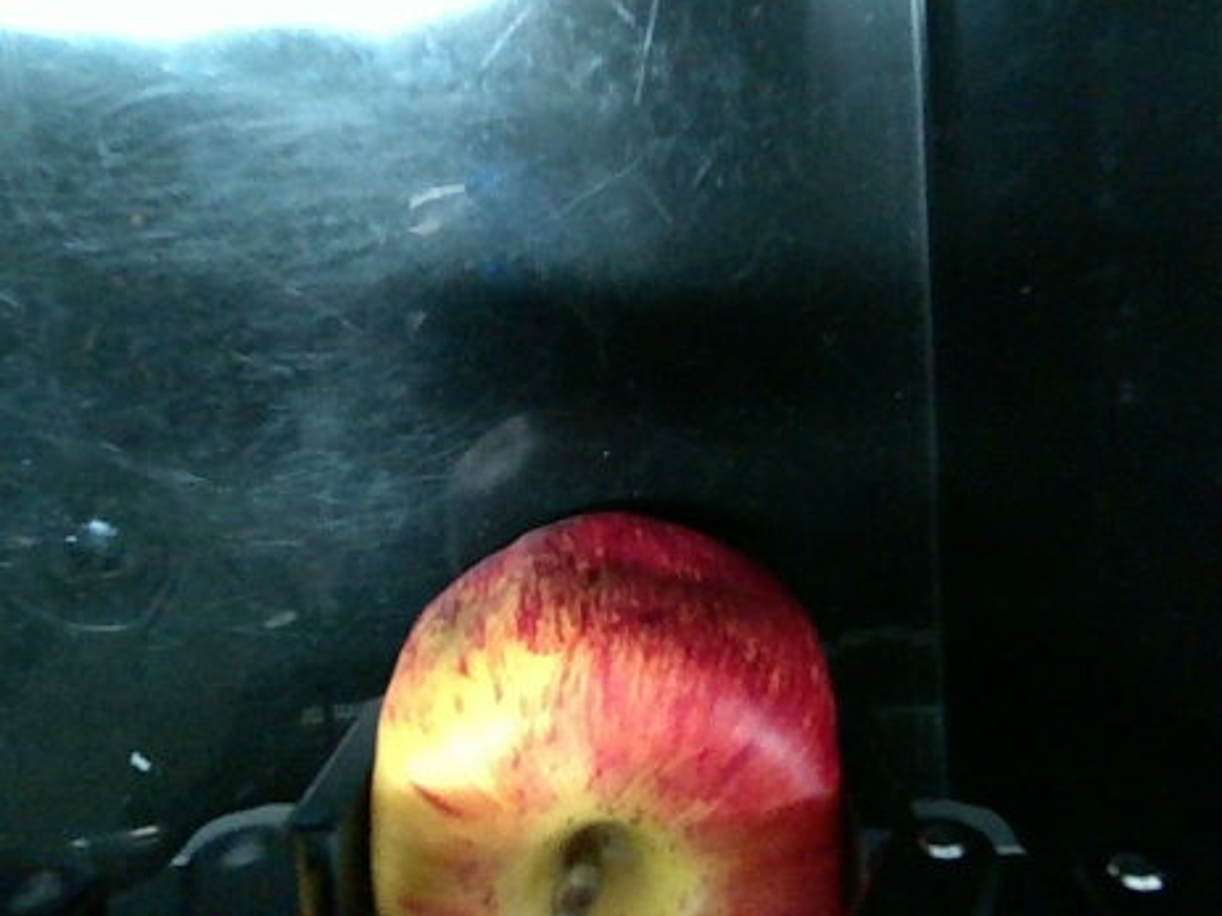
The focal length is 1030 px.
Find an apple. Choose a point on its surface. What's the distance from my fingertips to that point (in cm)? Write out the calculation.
Where the fingertips would meet: pixel (619, 744), depth ≈ 16.4 cm
Apple: pixel (608, 769), depth ≈ 12.1 cm
Forward = object depth - fingertip depth = 12.1 - 16.4 = -4.3 cm
Right of the fingertips ≈ 0.1 cm
Down from the fingertips ≈ -1.3 cm
Distance = sqrt(forward^2 + right^2 + down^2) = sqrt((-4.3)^2 + 0.1^2 + (-1.3)^2) = 4.5 cm
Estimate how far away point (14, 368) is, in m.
0.164
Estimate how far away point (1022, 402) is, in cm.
15.5
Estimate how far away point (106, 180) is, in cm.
16.1
